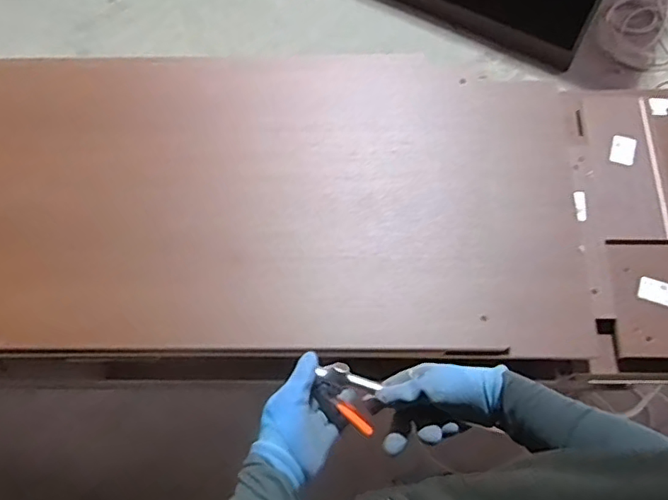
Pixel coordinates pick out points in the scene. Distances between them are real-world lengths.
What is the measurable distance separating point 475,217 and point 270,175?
38.0 cm

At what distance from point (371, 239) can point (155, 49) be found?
144.1 cm

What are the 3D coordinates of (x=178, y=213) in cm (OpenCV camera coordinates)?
(-28.9, -6.6, 106.4)

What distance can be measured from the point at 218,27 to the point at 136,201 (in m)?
1.200

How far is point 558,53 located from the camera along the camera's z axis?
2.015 meters

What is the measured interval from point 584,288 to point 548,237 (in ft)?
0.371

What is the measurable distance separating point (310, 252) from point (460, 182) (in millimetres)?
307

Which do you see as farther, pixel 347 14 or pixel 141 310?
pixel 347 14

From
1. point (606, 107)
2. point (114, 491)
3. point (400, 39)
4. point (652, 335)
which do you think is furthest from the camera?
point (400, 39)

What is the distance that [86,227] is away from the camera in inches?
42.37

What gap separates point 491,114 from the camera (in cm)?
111.3

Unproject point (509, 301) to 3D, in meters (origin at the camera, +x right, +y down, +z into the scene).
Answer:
(0.316, 0.093, 1.013)

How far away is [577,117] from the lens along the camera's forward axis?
1183 mm

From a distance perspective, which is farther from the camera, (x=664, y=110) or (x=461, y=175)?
(x=664, y=110)

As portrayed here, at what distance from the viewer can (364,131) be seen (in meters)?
1.078

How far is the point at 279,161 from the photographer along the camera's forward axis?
1049 millimetres

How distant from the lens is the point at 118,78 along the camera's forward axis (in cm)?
107.3

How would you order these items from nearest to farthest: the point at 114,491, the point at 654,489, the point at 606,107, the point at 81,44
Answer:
the point at 654,489
the point at 606,107
the point at 114,491
the point at 81,44

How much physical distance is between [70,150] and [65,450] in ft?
2.961

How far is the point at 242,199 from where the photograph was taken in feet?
3.415

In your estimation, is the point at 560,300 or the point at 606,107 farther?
the point at 606,107

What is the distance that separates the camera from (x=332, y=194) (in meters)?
1.037

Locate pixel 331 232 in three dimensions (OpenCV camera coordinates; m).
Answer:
(-0.004, -0.031, 1.019)
